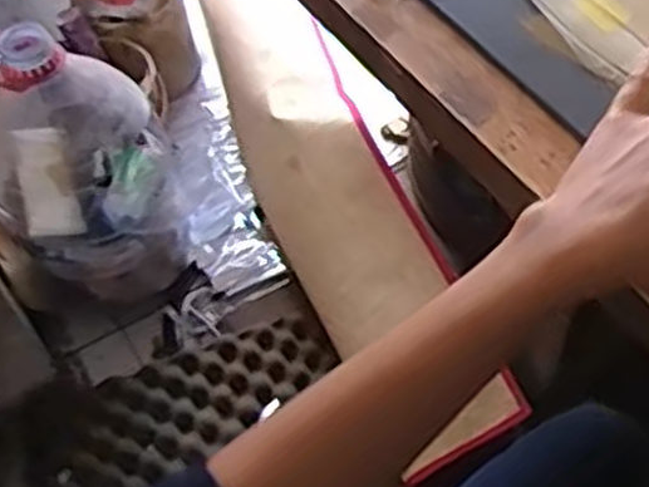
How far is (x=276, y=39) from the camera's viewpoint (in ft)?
4.811

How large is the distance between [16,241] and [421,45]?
36.24 inches

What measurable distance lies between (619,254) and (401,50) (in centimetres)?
16.0

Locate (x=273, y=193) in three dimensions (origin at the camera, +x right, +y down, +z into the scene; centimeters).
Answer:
(-7.5, -7.3, 138.8)

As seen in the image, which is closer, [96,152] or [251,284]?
[96,152]

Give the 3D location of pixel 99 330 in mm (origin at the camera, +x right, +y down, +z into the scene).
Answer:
(-327, 127, 1393)

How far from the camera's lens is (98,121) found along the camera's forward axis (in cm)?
117.1

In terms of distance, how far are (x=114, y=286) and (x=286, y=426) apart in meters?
0.955

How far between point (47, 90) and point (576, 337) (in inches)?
27.76

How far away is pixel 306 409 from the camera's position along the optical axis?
0.373 m

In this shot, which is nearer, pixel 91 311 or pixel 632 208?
pixel 632 208

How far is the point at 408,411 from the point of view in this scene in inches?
14.48

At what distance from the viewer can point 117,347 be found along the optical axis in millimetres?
1336

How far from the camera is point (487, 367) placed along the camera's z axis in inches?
14.43

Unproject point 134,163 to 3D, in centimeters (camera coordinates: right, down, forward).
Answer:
(-24.1, -10.2, 121.2)

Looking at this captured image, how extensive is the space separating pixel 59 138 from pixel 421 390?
3.065ft

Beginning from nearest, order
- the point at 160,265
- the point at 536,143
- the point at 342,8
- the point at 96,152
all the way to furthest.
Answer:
the point at 536,143
the point at 342,8
the point at 96,152
the point at 160,265

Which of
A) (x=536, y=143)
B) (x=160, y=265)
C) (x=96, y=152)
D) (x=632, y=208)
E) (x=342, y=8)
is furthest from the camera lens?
(x=160, y=265)

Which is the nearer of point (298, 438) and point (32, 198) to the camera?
point (298, 438)

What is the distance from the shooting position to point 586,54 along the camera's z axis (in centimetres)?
43.7

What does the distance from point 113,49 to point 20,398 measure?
1.878 ft

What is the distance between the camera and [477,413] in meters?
1.100

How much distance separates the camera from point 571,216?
0.358m
